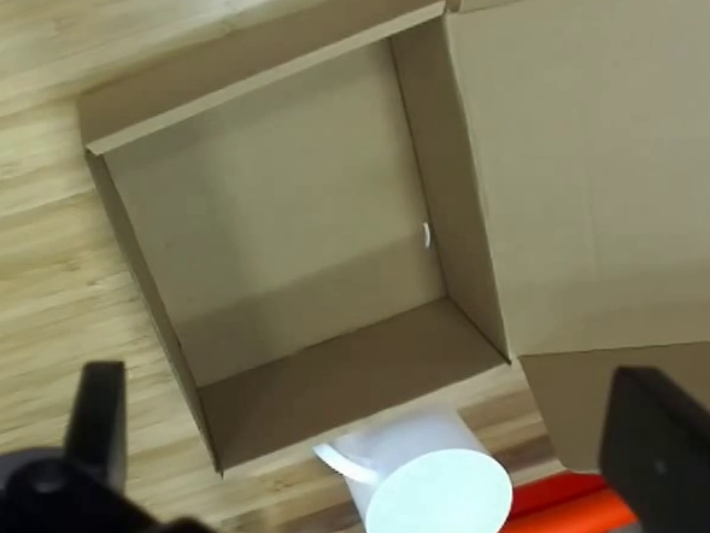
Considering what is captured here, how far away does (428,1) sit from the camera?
33.9 cm

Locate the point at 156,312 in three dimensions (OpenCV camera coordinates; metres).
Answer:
(-0.091, 0.021, 0.395)

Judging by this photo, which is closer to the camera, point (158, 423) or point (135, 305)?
point (135, 305)

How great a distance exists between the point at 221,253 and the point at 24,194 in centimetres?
10.1

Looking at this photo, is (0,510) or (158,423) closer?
(0,510)

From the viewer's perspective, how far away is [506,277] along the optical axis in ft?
1.33

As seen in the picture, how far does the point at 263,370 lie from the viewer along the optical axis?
1.527 ft

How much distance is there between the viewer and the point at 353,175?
442mm

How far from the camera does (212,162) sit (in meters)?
0.42

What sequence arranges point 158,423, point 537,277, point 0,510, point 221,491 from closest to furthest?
point 0,510 < point 537,277 < point 158,423 < point 221,491

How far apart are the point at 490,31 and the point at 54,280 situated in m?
0.23

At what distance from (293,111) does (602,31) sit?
13.8 centimetres

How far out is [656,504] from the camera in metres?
0.15

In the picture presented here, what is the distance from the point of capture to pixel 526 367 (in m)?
0.42

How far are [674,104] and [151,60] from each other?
0.692 ft

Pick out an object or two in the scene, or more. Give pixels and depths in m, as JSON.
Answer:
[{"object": "orange bar", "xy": [568, 531], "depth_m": 0.494}, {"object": "white mug", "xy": [438, 508], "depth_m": 0.435}]

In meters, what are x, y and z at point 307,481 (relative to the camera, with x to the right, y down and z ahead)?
(-0.028, 0.124, 0.511)

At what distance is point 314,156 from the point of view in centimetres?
43.1
